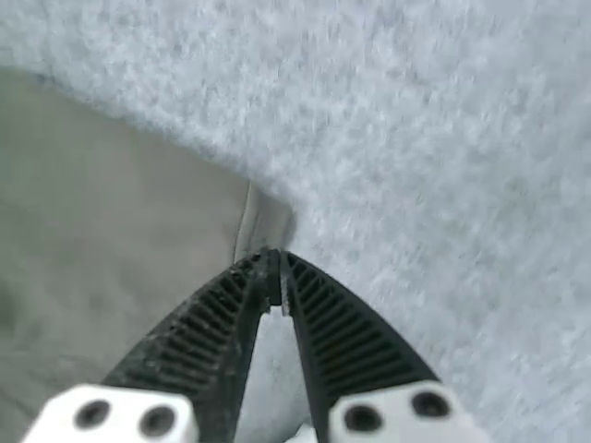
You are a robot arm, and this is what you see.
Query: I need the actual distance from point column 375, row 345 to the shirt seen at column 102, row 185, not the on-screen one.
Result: 0.166 m
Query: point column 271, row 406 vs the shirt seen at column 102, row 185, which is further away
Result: point column 271, row 406
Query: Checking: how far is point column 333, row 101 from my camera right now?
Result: 0.213 m
